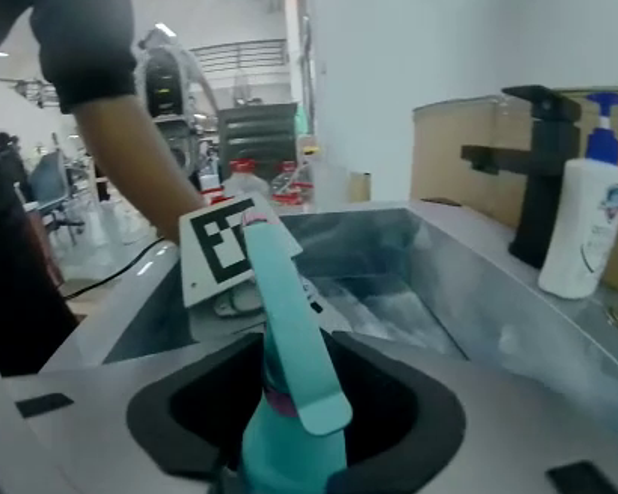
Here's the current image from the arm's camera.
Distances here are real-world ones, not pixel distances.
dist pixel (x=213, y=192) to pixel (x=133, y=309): 92.3 cm.
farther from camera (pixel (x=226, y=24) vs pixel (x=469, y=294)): Pixel (x=226, y=24).
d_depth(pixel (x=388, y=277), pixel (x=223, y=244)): 26.3 cm.
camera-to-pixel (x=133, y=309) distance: 16.4 cm.
